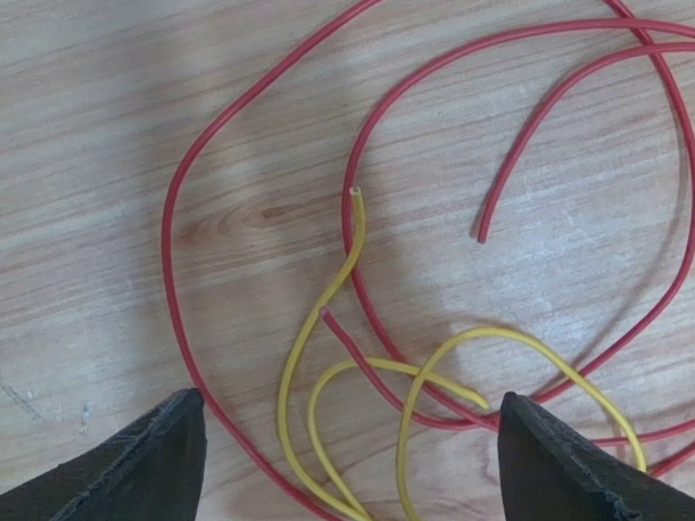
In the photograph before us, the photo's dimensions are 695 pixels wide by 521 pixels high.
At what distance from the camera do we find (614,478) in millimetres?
97

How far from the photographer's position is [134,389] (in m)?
0.167

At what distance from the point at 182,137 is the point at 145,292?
0.114 ft

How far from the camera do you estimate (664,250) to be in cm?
16.8

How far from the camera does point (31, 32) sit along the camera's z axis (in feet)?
0.495

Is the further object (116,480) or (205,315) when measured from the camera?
(205,315)

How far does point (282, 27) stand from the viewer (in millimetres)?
153

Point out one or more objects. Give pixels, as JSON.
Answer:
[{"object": "yellow cable", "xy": [281, 398]}, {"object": "red cable", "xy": [168, 236]}]

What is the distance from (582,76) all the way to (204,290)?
0.304ft

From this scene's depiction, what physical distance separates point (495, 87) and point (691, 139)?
45 mm

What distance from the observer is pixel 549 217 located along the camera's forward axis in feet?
0.541

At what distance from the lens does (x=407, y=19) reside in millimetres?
155

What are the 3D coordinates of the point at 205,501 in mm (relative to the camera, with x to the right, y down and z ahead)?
(-34, 58, 174)

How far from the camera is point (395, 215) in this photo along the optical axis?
16.3 cm

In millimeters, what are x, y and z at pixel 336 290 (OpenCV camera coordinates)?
(-3, 7, 165)

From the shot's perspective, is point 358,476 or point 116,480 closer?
point 116,480

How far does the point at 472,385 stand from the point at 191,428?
70mm
